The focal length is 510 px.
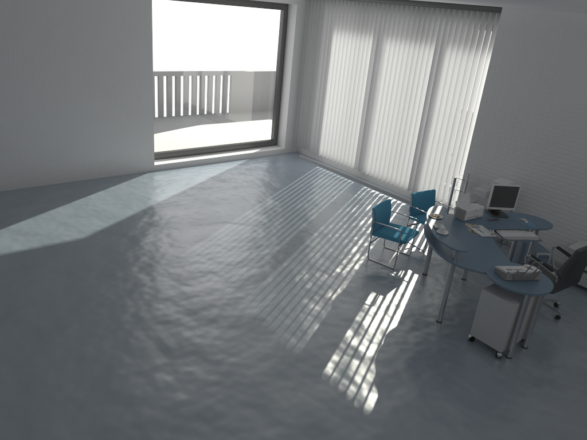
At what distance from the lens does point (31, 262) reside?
19.0ft

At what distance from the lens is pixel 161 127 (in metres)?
9.28

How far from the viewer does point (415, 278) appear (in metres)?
6.29

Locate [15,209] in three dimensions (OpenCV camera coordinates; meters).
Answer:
(-3.87, -0.15, 7.07)

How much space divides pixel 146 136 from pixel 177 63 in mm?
1441

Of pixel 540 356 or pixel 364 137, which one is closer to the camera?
pixel 540 356

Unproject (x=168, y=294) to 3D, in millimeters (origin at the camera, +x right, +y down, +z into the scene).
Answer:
(-1344, 797, 5457)

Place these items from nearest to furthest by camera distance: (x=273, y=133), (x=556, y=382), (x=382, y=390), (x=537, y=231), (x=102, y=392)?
(x=102, y=392) → (x=382, y=390) → (x=556, y=382) → (x=537, y=231) → (x=273, y=133)

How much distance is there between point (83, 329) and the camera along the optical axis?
477 cm

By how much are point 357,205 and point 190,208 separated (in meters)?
2.73

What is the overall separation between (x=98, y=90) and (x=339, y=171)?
4556 millimetres

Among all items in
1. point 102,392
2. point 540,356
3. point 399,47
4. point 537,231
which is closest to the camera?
point 102,392

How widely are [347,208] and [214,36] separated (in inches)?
159

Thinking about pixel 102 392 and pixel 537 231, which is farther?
pixel 537 231

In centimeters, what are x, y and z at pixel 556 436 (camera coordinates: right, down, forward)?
(211, 173, 407)

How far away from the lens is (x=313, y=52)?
1001 cm

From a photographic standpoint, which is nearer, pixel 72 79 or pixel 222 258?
pixel 222 258

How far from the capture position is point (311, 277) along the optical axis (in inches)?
240

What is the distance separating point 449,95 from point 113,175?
5663mm

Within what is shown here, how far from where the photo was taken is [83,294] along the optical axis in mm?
5298

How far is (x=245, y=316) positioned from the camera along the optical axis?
205 inches

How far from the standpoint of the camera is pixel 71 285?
545 centimetres

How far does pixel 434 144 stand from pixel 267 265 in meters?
3.81
